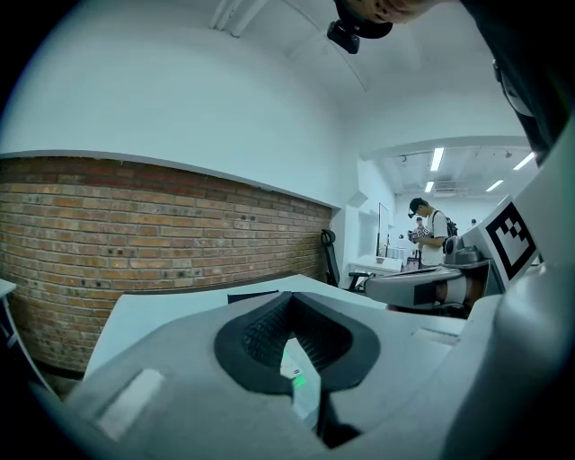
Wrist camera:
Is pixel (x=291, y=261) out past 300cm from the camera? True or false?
False.
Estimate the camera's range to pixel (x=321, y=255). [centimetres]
Close to 151.1cm.
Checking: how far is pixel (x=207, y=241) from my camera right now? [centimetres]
About 72.8cm.
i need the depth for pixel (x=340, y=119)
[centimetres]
159.4cm from the camera.
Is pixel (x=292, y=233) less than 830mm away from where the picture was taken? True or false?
False.
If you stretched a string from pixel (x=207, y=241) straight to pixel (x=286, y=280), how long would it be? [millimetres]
Estimated: 588mm.
